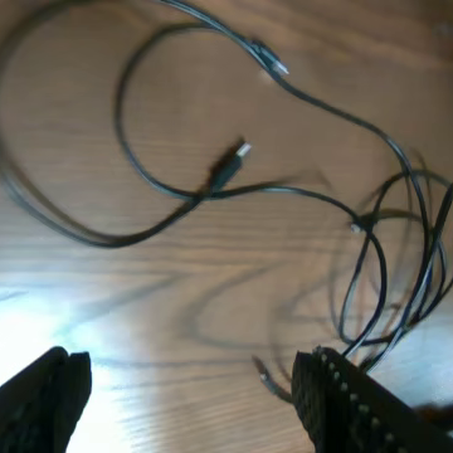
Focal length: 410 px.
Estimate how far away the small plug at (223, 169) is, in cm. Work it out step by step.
Actual size ≈ 4.8 cm
Endpoints: (209, 187), (247, 143)
Apparent size = √((247 − 209)² + (187 − 143)²) = 58 px
Depth = focal length × actual size / apparent size = 410 × 4.8 / 58 = 33.9 cm
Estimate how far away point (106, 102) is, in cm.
27.9
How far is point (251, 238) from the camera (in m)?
0.343
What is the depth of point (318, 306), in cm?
38.5
